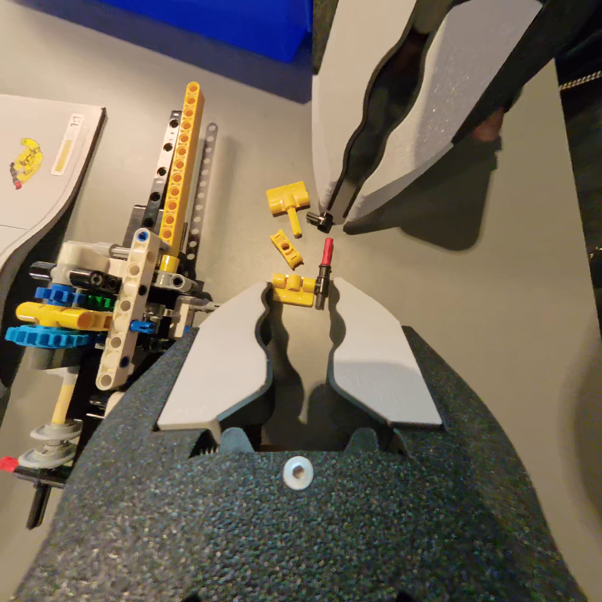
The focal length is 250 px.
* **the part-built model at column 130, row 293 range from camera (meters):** 0.112
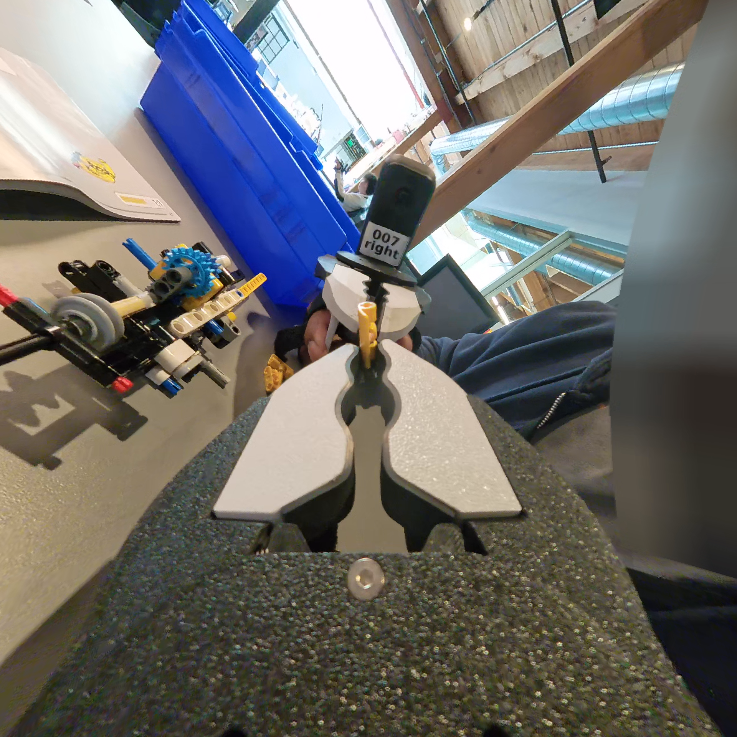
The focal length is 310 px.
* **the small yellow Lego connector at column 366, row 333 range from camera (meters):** 0.122
